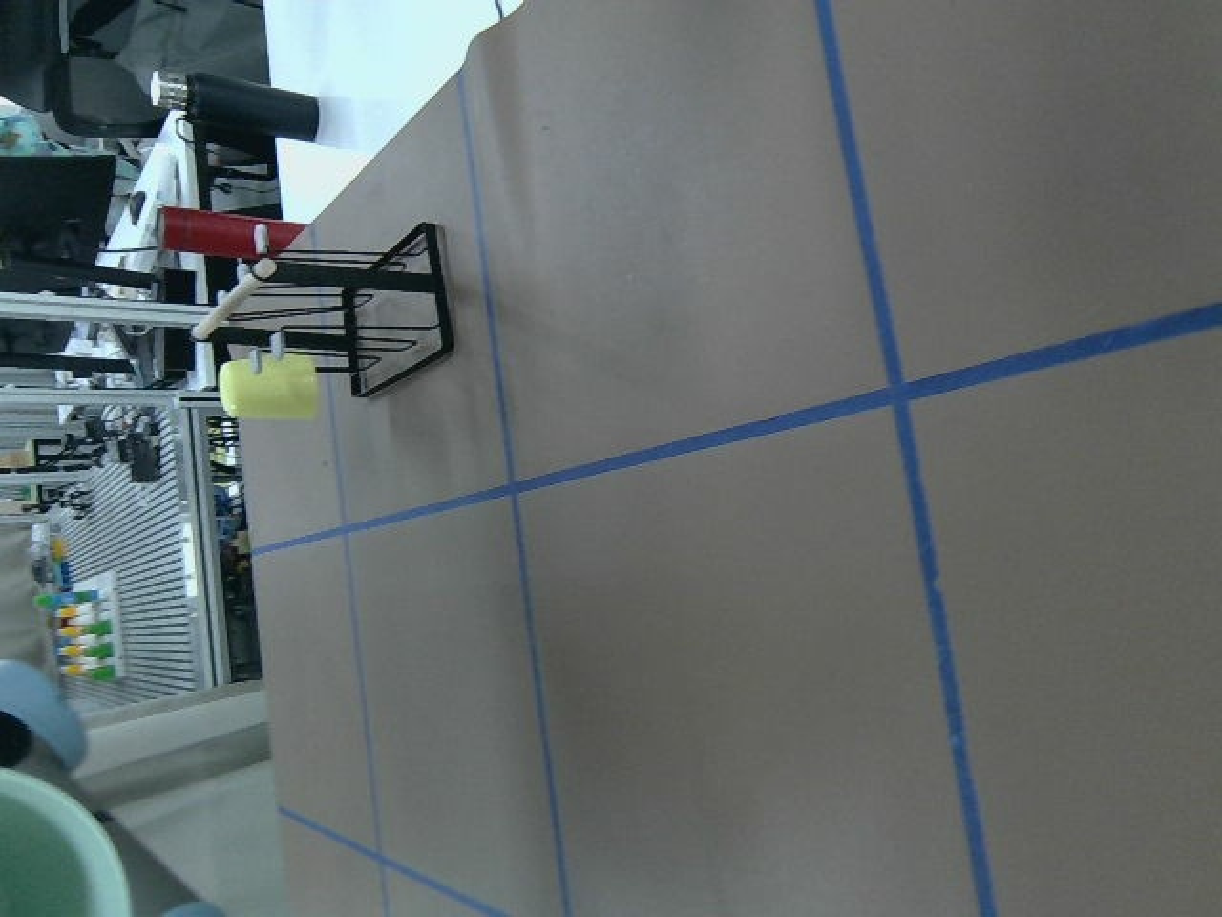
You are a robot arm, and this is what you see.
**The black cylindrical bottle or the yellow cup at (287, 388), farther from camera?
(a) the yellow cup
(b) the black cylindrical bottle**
b

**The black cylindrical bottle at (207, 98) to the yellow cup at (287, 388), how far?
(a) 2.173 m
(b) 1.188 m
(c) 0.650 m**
c

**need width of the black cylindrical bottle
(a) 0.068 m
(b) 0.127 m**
a

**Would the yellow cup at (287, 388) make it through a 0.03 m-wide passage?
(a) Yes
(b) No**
b

